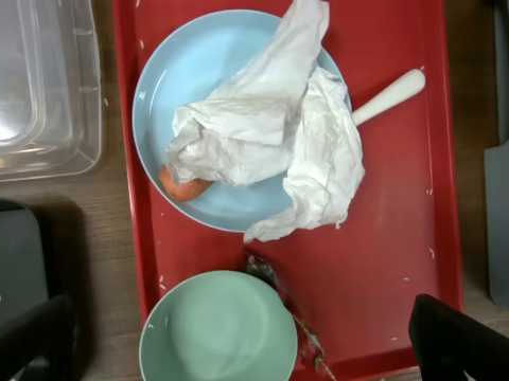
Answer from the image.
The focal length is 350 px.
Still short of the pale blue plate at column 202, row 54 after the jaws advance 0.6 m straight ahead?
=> No
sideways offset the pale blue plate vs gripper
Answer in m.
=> The arm's lateral step to align the jaws with the pale blue plate is 0.04 m to the left.
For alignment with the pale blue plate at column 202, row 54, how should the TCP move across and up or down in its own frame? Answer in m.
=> In the tool frame, pointing the fingers straight at the pale blue plate at column 202, row 54 calls for a shift of 0.04 m to the left and 0.05 m up.
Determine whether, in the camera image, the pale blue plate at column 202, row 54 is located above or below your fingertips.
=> In the camera image, the pale blue plate at column 202, row 54 is above the fingertips.
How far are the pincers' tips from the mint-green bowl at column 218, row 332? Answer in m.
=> Distance from the fingertips to the mint-green bowl: 0.23 m.
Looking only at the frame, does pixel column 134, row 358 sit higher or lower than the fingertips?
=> In the frame, pixel column 134, row 358 appears lower than the fingertips.
